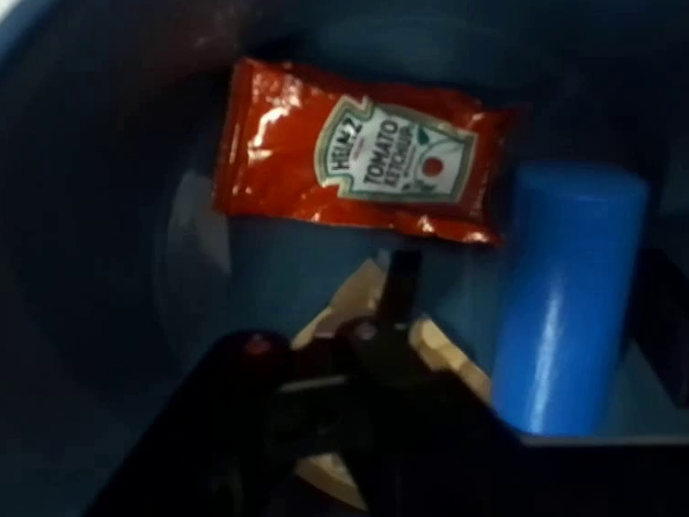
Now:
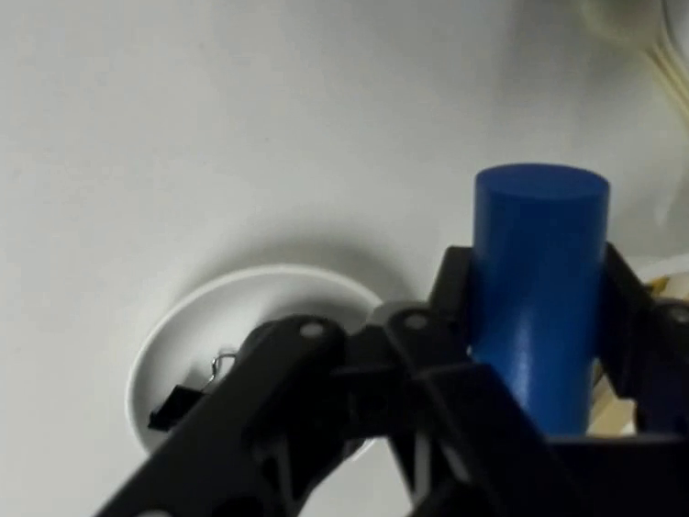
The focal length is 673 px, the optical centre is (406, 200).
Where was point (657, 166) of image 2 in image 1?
out of view
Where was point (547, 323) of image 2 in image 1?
moved
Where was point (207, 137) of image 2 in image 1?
out of view
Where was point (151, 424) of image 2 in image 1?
out of view
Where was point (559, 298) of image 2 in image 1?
moved
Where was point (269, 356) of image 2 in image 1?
on the gripper
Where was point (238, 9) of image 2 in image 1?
out of view
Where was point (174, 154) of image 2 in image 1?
out of view
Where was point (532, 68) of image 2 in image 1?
out of view
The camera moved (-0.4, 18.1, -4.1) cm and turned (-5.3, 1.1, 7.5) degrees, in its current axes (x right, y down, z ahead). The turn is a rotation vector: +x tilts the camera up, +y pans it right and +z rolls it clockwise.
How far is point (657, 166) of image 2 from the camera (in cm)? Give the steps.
Same point in image 1: out of view, so can't triangulate
Estimated depth ≈ 33.1 cm
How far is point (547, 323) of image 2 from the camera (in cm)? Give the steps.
Same point in image 1: it moved, so can't triangulate
Estimated depth ≈ 14.9 cm
